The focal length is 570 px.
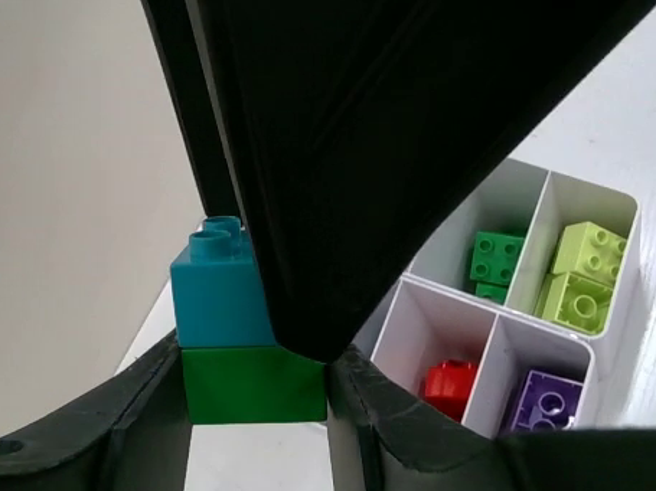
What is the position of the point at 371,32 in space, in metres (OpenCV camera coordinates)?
(0.005, -0.028, 0.076)

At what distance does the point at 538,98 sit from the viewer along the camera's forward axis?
81mm

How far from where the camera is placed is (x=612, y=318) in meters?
0.314

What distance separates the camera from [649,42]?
0.478m

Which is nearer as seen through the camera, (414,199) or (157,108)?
(414,199)

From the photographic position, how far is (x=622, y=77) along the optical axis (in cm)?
47.1

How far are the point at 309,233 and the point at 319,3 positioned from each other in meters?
0.032

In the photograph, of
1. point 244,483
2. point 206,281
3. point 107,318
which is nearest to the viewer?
point 206,281

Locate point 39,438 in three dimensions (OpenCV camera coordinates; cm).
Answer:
(-4.0, 2.7, 7.4)

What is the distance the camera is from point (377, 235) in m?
0.090

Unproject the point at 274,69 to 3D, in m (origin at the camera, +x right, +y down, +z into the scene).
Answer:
(-0.007, -0.023, 0.076)

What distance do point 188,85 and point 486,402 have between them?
9.59 inches

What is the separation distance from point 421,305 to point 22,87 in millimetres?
340

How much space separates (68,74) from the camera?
0.450 metres

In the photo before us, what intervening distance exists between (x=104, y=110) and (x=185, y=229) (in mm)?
149

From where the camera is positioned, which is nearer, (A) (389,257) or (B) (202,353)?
(A) (389,257)

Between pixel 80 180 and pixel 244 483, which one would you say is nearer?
pixel 244 483

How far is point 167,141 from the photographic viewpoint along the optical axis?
545 millimetres

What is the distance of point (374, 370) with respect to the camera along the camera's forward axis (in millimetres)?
111

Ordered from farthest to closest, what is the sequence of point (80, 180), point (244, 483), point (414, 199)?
1. point (80, 180)
2. point (244, 483)
3. point (414, 199)

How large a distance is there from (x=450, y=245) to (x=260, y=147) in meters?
0.300

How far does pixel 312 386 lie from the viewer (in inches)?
4.85
